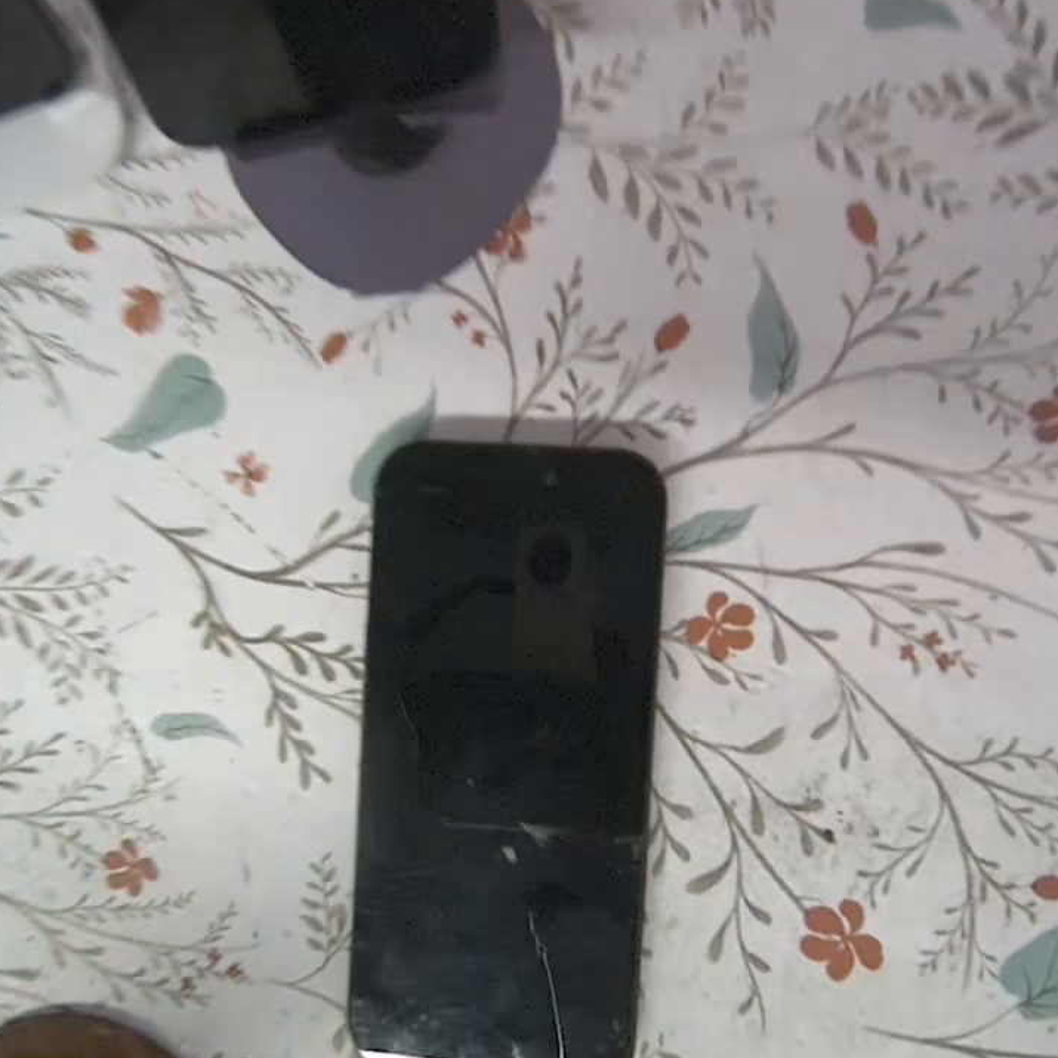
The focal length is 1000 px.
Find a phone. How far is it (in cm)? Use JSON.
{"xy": [521, 539], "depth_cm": 24.0}
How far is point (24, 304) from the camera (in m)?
0.265
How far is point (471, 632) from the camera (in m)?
0.242
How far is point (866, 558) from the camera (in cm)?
23.9
